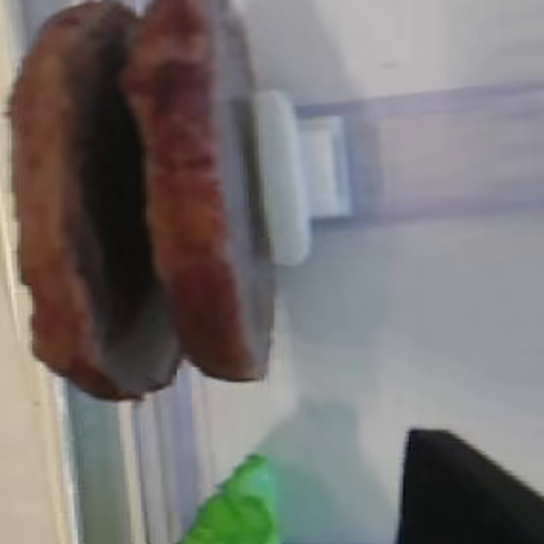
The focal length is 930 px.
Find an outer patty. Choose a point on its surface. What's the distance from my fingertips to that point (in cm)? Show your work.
Where the fingertips would meet: pixel (148, 490), depth ≈ 12.2 cm
Outer patty: pixel (101, 328), depth ≈ 18.3 cm
Forward = object depth − fingertip depth = 18.3 − 12.2 = 6.1 cm
Right of the fingertips ≈ -0.9 cm
Down from the fingertips ≈ -2.0 cm
Distance = √(forward² + right² + down²) = √(6.1² + (-0.9)² + (-2.0)²) = 6.5 cm
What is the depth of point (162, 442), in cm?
27.2
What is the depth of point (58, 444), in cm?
27.8
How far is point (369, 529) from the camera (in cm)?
26.3
